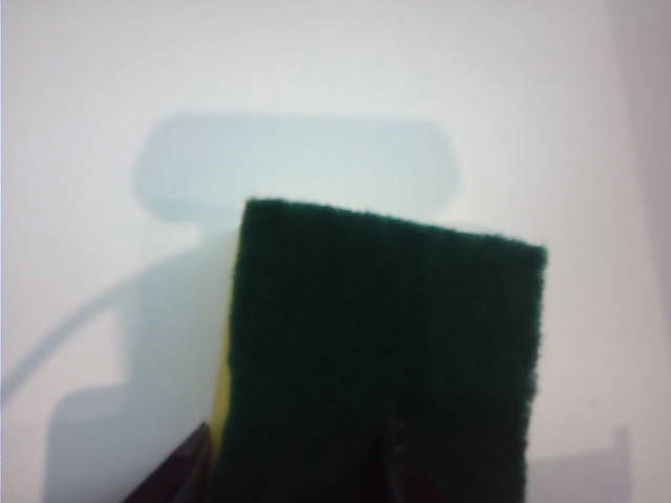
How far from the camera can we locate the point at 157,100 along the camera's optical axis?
12.2cm

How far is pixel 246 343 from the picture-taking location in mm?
94

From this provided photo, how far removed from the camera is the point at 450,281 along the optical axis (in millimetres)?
103

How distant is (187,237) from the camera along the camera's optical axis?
0.391ft

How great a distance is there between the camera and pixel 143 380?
113mm

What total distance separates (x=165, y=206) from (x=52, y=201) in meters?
0.03

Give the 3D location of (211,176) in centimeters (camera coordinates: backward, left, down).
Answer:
(-12.3, 3.4, -2.0)

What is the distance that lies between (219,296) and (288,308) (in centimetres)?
3.1

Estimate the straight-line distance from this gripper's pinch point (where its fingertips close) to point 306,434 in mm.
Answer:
3

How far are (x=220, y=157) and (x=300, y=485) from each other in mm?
80

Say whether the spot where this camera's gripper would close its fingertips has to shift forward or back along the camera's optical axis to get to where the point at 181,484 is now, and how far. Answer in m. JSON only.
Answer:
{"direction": "back", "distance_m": 0.017}

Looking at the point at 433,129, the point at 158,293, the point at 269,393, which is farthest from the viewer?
the point at 433,129

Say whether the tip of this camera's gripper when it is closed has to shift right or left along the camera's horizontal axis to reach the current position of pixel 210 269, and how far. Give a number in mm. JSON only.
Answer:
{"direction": "left", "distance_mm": 24}

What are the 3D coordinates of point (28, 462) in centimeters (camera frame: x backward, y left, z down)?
(-10.6, 7.0, 4.7)

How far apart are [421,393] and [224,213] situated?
65 millimetres

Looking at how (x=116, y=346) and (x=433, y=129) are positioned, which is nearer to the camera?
(x=116, y=346)

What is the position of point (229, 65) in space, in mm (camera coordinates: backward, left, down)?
(-127, 31, -50)

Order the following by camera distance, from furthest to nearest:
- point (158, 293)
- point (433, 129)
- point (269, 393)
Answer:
1. point (433, 129)
2. point (158, 293)
3. point (269, 393)

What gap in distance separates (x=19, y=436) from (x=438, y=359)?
9.4 cm

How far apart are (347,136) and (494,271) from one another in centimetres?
5.6

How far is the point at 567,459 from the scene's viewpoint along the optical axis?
13.5cm

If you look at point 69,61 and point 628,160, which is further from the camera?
point 628,160

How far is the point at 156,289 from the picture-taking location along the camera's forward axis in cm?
11.6

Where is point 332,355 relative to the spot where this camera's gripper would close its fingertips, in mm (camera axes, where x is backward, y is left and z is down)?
(-2, -7, -17)

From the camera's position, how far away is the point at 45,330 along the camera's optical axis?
0.11 meters

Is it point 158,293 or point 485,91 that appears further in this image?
point 485,91

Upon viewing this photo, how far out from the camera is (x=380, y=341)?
99 millimetres
